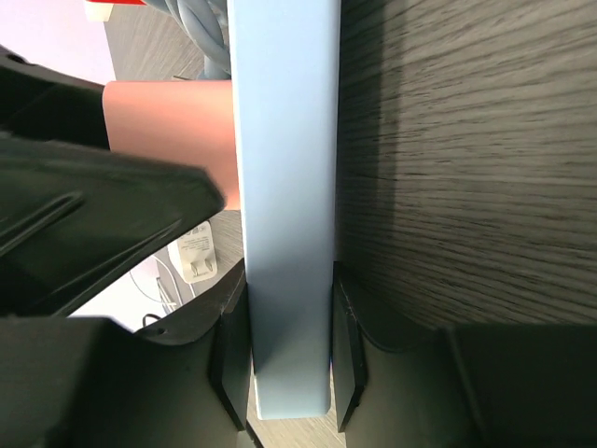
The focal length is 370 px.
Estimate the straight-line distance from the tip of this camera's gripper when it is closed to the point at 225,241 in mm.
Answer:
152

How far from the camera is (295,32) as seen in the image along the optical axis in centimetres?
9.0

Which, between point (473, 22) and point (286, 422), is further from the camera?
point (286, 422)

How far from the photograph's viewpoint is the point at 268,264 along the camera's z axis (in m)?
0.111

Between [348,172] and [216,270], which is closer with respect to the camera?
[348,172]

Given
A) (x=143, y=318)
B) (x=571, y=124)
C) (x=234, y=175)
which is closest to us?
(x=571, y=124)

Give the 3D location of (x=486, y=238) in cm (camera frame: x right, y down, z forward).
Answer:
(4.7, 0.4, 9.1)

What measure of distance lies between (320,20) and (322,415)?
0.130 metres

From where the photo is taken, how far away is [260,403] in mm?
132

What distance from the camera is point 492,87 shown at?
8.1cm

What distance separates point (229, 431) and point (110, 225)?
6.4 cm

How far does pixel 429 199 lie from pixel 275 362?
2.92 inches

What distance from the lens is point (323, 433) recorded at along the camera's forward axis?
0.207 meters

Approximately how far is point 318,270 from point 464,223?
1.71 inches

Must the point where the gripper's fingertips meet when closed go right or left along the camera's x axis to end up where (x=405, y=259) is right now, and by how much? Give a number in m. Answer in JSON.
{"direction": "right", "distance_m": 0.037}

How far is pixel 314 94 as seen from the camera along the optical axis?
95mm

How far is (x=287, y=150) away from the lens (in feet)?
0.327

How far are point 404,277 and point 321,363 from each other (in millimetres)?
41

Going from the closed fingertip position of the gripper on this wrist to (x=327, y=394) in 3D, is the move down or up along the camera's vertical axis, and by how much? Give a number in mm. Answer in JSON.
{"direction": "down", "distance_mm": 44}

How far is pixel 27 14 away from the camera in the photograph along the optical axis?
681 millimetres

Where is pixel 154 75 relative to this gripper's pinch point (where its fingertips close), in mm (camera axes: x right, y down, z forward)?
(-155, -179, 243)

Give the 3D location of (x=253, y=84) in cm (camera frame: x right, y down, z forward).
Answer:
(-1.2, -3.6, 9.4)

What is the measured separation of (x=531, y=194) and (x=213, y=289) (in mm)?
84

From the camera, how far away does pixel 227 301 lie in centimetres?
9.6

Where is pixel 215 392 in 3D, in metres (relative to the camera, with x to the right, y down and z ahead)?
(-0.018, 0.036, 0.078)

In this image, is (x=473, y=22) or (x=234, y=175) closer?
(x=473, y=22)

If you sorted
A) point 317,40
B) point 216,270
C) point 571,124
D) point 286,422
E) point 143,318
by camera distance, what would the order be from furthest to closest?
point 143,318 > point 216,270 > point 286,422 > point 317,40 > point 571,124
